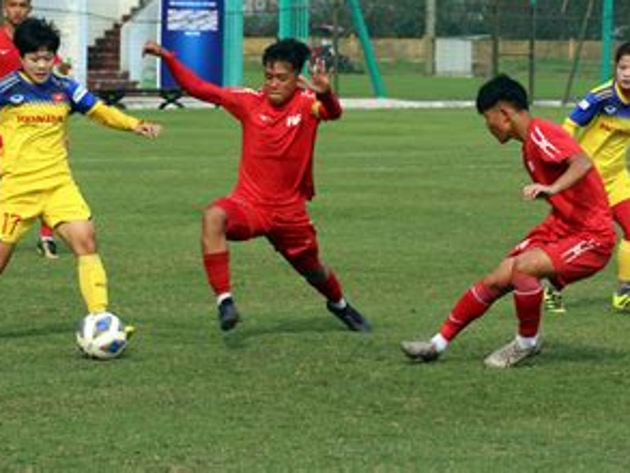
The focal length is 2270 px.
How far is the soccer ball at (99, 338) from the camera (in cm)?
1172.7
